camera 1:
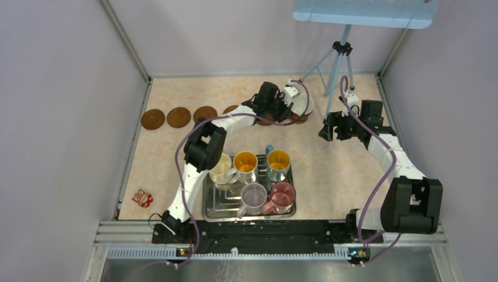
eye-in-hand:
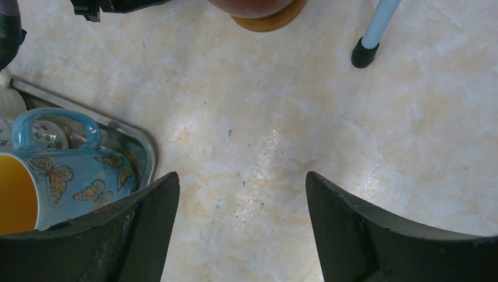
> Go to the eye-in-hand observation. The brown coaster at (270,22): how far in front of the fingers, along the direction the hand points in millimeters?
172
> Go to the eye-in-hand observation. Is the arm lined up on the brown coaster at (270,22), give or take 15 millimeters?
no
